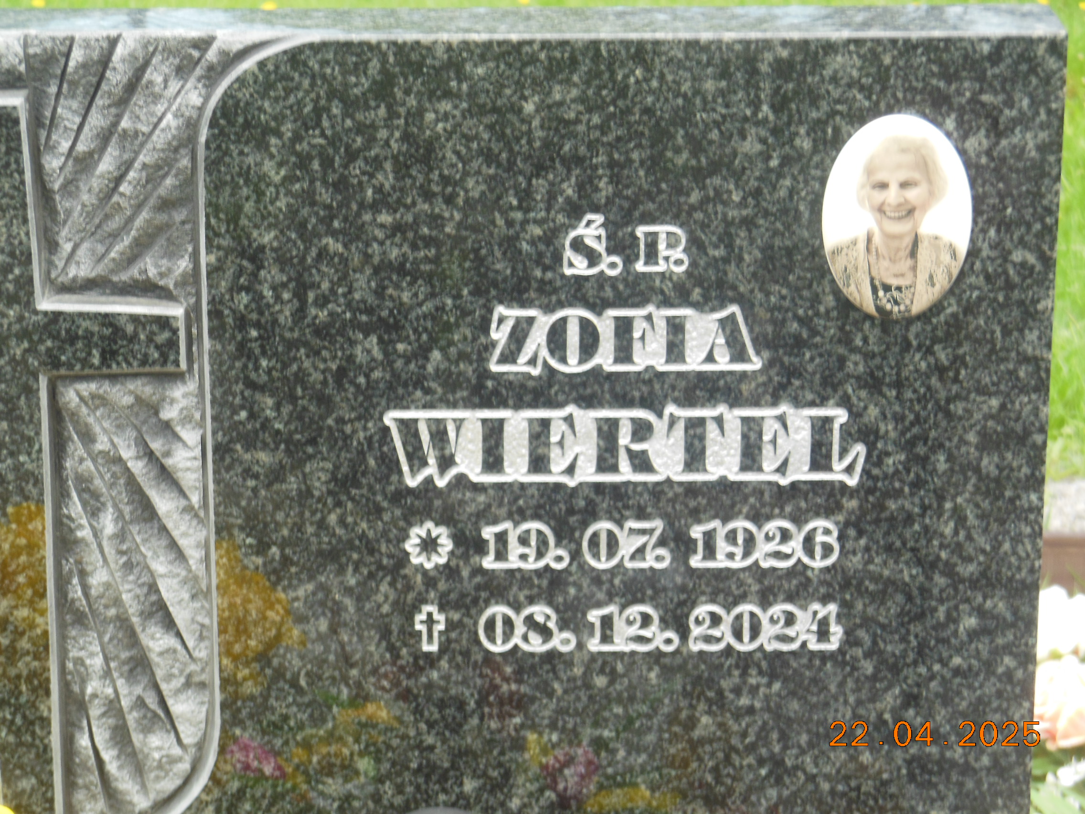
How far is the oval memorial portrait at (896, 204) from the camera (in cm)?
252.0
